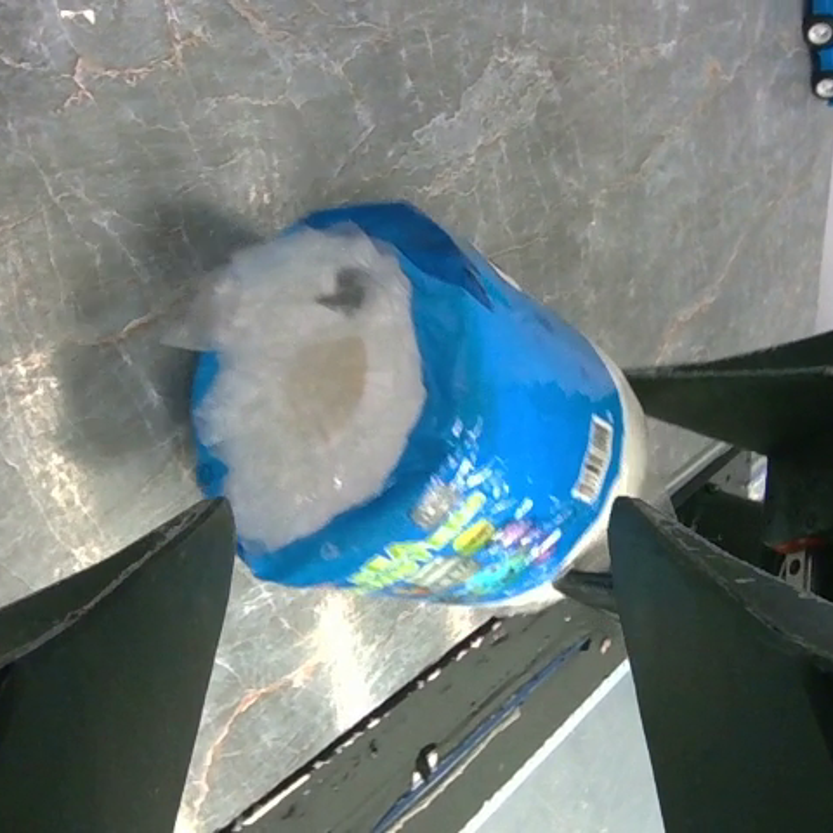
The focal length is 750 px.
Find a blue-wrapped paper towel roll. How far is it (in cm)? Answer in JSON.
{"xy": [420, 417], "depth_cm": 18.3}
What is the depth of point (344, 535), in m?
0.187
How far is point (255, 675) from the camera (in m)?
0.291
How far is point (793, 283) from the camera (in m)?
0.646
